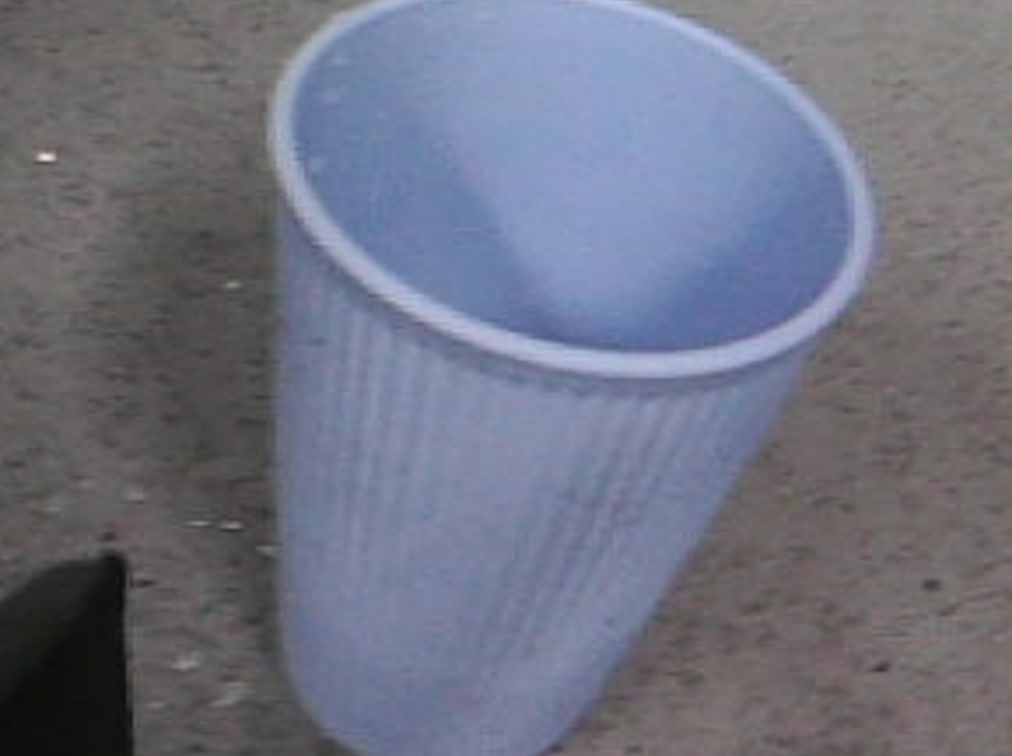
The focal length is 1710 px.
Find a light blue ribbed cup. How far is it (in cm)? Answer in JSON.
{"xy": [548, 362], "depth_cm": 19.8}
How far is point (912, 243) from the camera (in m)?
0.420
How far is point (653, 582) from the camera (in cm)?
24.6
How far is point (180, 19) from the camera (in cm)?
41.1
